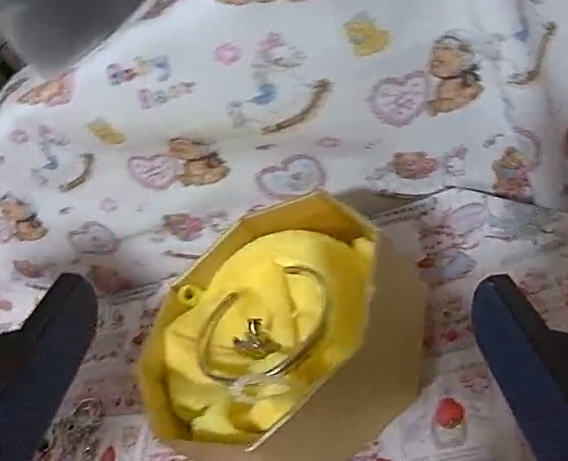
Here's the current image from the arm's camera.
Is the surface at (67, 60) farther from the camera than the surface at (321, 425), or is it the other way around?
the surface at (67, 60)
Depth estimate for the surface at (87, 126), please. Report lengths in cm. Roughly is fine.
23 centimeters
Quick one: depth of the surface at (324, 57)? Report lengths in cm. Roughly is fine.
19 centimeters
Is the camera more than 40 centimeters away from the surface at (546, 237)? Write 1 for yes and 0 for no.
0
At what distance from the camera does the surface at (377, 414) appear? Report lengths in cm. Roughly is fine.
17 centimeters
